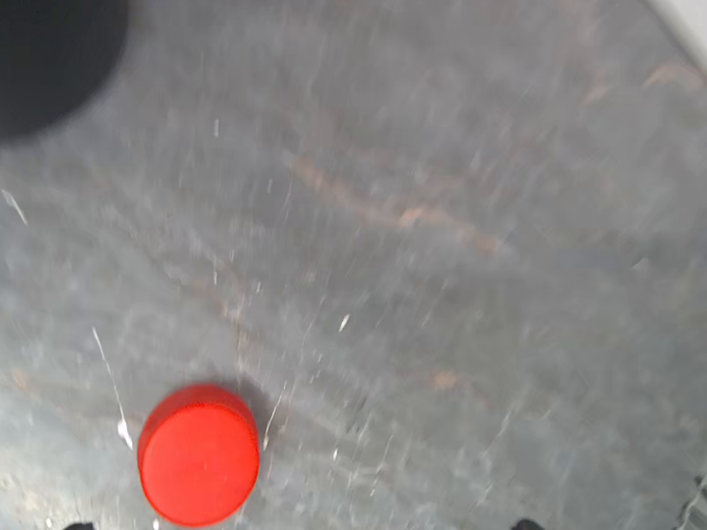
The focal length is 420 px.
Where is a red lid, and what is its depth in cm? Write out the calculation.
Pixel: (198, 447)
Opposite edges: (138, 463), (258, 449)
Size in the image = √((258 − 138)² + (463 − 449)²) = 121 px
True size ≈ 6.4 cm
Depth = focal length × true size / size in the image = 420 × 6.4 / 121 = 22.2 cm
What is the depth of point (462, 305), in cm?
31.3
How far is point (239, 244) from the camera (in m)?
0.270
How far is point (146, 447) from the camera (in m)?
0.227
